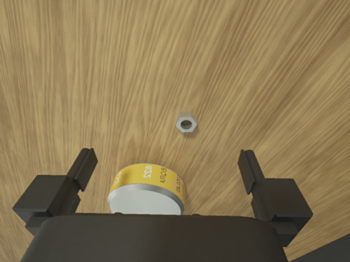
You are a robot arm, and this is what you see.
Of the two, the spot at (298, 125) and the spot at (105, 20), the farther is the spot at (298, 125).
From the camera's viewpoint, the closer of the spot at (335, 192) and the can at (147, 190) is the can at (147, 190).
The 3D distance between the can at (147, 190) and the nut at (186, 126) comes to 2.9 in.
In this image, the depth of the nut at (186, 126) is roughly 6.8 in.
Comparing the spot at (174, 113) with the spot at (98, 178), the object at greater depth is the spot at (98, 178).
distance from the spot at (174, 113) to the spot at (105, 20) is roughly 3.3 in
